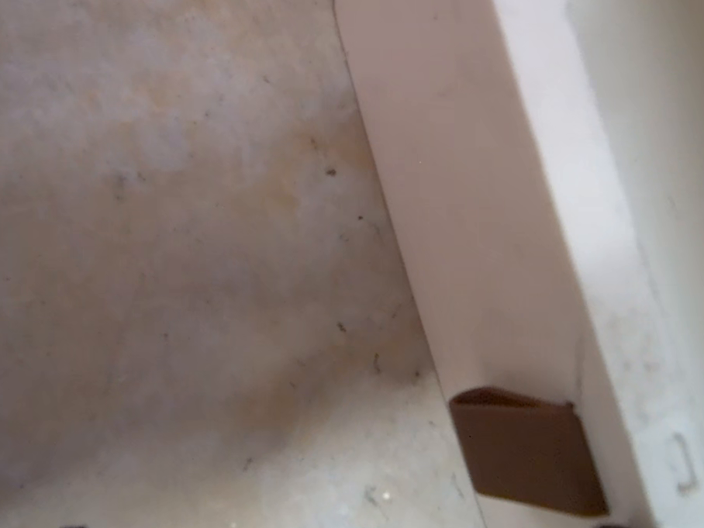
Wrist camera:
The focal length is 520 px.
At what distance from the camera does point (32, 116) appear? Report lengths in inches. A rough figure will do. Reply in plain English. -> Measured from the camera, point (32, 116) is 5in away.
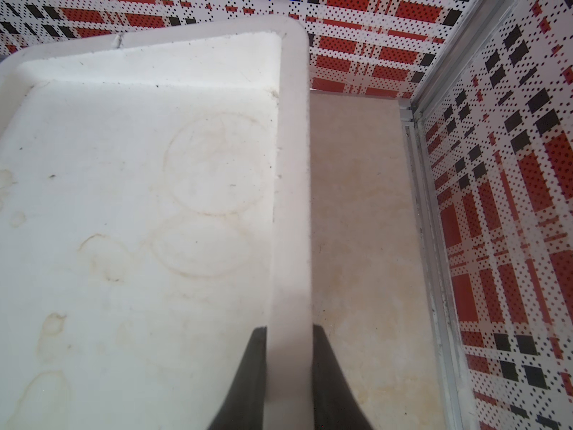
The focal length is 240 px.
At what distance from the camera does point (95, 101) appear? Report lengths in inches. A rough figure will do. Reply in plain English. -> Measured from the camera, point (95, 101) is 6in away.
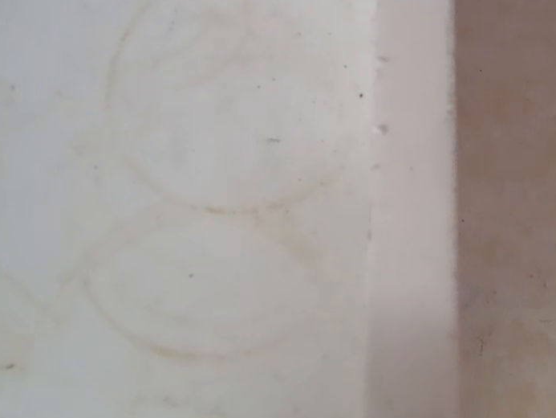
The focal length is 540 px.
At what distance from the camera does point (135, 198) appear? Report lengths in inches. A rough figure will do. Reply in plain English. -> Measured from the camera, point (135, 198) is 5in away.
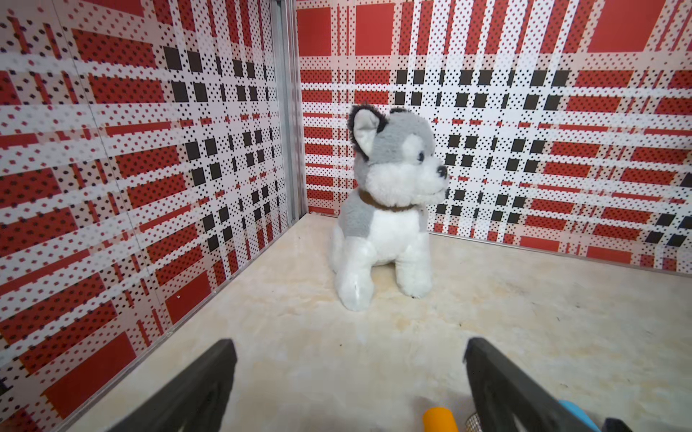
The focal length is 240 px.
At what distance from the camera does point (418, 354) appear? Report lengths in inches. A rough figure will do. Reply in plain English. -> Measured from the camera, point (418, 354) is 10in away.
